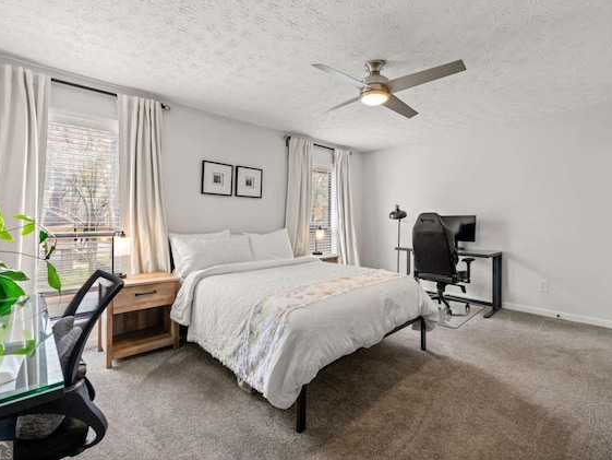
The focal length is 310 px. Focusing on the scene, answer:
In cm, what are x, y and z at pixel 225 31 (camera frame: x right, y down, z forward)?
(-55, -134, 204)

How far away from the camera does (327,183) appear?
5217 millimetres

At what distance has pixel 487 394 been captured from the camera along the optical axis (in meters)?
2.10

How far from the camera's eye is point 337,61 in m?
2.44

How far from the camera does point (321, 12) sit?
6.16 ft

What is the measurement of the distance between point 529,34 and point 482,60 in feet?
1.19

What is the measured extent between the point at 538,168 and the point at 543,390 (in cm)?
287

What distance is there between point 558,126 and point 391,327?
344cm

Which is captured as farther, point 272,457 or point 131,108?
point 131,108

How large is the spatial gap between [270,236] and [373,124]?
198cm

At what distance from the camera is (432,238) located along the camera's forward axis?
12.0 ft

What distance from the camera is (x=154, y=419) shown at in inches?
68.8

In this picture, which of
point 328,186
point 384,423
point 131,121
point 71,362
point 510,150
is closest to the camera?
point 71,362

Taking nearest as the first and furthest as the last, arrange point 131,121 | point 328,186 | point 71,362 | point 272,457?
point 71,362 → point 272,457 → point 131,121 → point 328,186

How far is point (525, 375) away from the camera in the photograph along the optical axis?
238cm

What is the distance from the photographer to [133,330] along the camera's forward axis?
2.81 meters

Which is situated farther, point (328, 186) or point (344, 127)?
point (328, 186)

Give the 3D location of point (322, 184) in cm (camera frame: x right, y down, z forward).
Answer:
(26, -77, 515)

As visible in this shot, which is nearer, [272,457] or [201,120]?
[272,457]

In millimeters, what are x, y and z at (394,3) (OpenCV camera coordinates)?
(508, -1310, 1806)

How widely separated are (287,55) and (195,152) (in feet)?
5.36

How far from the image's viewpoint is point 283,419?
5.87ft

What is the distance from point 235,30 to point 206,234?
2.04 metres
